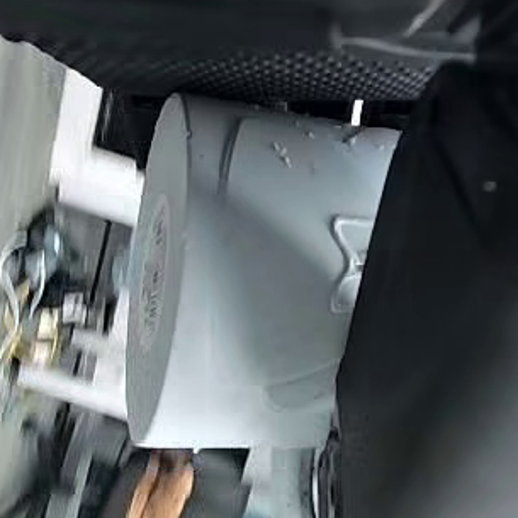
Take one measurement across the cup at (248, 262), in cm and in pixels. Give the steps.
Physical span ≈ 5.6 cm
Endpoints: (209, 450), (280, 112)
Apparent span = sqrt((280 - 209)^2 + (450 - 112)^2) = 345 px
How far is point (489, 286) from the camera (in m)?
0.04
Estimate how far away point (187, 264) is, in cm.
7.2
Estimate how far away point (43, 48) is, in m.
0.07
